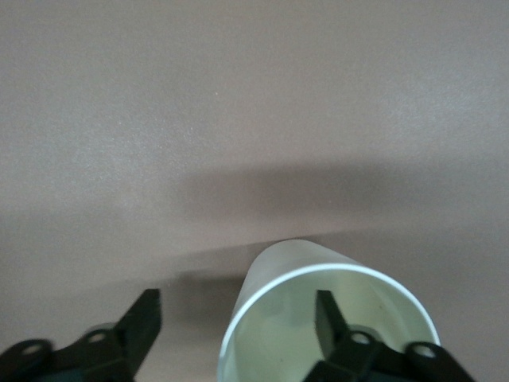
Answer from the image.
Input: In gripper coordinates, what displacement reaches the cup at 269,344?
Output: right by 0.017m, down by 0.025m, forward by 0.010m
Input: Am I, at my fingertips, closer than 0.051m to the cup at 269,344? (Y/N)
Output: Y
